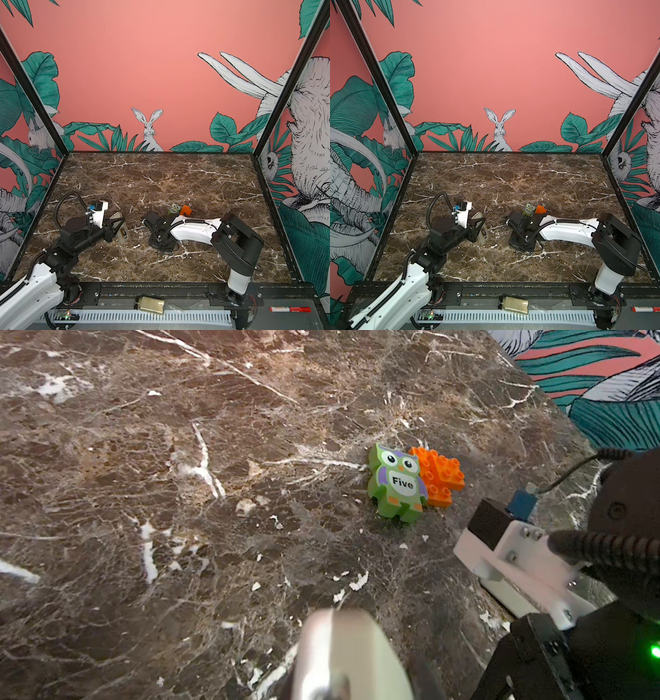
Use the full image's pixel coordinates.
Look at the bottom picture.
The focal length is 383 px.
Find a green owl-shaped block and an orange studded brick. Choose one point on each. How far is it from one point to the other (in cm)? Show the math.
Green owl-shaped block: pixel (396, 483), depth ≈ 35.2 cm
Orange studded brick: pixel (442, 474), depth ≈ 38.7 cm
Offset across the image ≈ 5.1 cm
Depth offset = 38.7 - 35.2 = 3.5 cm
Distance = sqrt(offset across the image^2 + depth offset^2) = sqrt(5.1^2 + 3.5^2) = 6.2 cm
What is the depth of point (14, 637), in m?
0.190
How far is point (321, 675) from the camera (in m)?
0.063
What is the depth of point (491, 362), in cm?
68.0
